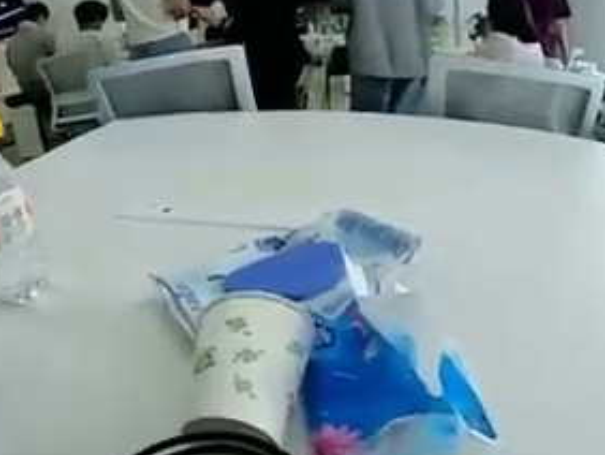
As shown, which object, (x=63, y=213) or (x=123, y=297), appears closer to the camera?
(x=123, y=297)

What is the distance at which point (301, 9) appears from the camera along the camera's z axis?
228.5 centimetres

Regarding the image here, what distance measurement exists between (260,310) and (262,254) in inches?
7.08

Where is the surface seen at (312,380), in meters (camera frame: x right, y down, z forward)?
(0.008, 0.094, 0.273)

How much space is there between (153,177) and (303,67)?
6.152ft

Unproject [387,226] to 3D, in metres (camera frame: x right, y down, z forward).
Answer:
(0.080, -0.002, 0.425)

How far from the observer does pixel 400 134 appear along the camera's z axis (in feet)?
2.772

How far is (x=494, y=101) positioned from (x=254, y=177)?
0.642m

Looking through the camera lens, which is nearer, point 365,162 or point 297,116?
point 365,162

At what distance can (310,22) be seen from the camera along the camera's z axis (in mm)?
2393

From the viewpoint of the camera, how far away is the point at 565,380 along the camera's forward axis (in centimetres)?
28.1

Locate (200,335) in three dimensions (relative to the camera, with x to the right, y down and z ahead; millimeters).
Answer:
(-59, 64, 257)

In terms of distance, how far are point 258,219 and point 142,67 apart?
80.1cm

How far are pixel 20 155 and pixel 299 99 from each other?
116.64 inches

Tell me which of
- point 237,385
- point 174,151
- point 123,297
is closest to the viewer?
point 237,385

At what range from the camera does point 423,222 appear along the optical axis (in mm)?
506

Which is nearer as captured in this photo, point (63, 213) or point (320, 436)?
point (320, 436)

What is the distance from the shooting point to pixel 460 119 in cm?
100.9

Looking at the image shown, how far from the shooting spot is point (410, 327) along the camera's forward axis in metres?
0.247

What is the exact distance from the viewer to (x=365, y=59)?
76.02 inches

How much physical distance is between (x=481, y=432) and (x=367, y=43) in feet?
6.223

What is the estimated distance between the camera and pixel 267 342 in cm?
23.8

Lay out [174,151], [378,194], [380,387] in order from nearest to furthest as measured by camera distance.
1. [380,387]
2. [378,194]
3. [174,151]
